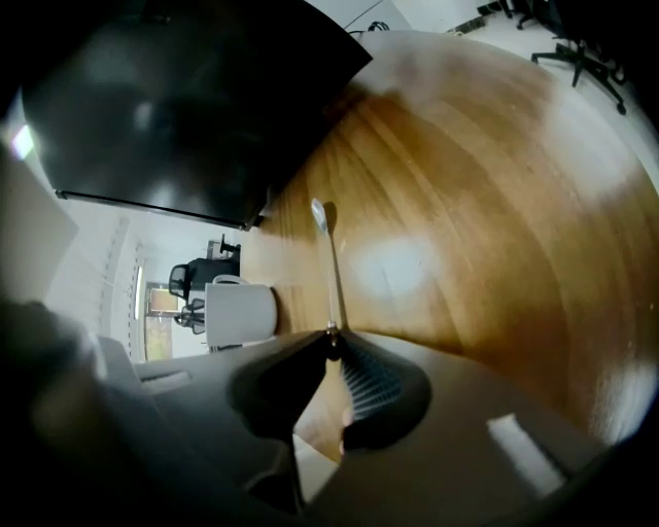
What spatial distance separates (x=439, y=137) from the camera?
2.61 inches

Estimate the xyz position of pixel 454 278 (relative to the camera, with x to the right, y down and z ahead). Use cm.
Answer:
(5.7, 0.8, 6.1)

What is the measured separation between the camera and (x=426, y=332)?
66mm

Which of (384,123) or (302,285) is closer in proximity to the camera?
(384,123)

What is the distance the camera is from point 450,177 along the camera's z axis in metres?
0.064

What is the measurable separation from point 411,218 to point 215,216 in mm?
338

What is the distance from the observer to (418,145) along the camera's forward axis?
0.251 feet

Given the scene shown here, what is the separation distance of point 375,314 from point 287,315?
0.117 meters

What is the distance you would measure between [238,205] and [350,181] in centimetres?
23.6

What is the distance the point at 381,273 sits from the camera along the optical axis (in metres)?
0.091

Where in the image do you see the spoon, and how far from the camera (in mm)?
(331, 271), 124 mm

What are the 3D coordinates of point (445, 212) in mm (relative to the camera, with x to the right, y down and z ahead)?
(57, -24, 66)

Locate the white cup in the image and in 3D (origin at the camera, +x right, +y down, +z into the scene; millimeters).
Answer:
[242,313], at (-108, 64, 168)

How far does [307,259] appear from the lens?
0.152 m

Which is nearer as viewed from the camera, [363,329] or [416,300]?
[416,300]

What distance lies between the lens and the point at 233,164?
17.9 centimetres

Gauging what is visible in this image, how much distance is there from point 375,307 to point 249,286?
17.5 centimetres

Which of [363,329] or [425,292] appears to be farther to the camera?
[363,329]

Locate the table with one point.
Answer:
[464, 205]

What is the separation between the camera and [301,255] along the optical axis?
0.530 ft
